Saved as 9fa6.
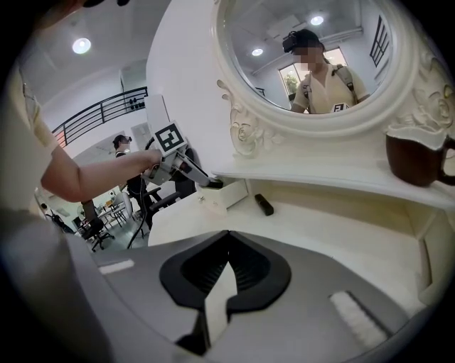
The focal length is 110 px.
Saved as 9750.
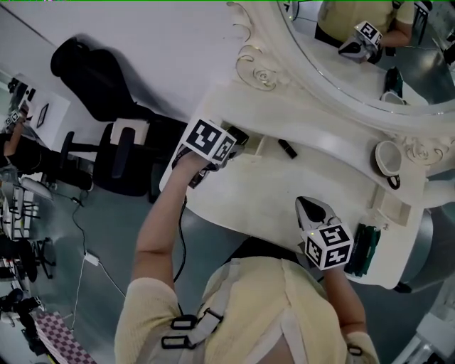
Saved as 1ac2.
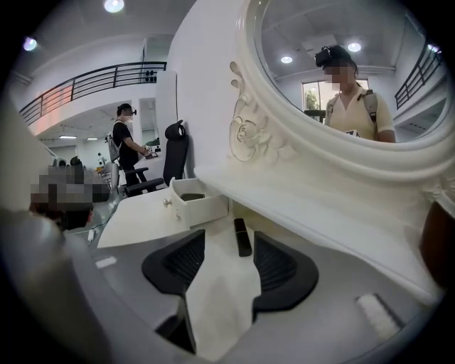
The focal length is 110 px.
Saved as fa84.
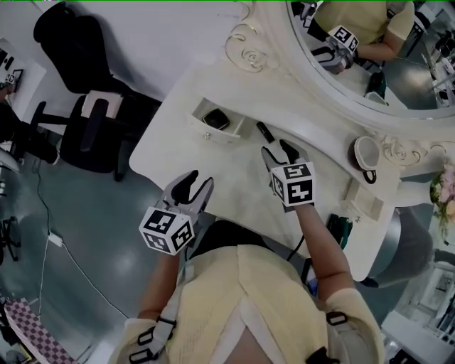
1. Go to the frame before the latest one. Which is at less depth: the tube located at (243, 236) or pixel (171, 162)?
the tube located at (243, 236)
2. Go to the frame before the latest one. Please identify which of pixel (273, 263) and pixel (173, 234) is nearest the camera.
pixel (273, 263)
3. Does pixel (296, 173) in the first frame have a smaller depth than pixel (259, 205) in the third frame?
no
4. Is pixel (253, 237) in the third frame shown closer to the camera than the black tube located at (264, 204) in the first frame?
yes
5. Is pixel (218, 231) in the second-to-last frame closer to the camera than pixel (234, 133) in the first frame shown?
yes
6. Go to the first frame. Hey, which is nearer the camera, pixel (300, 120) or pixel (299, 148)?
pixel (300, 120)
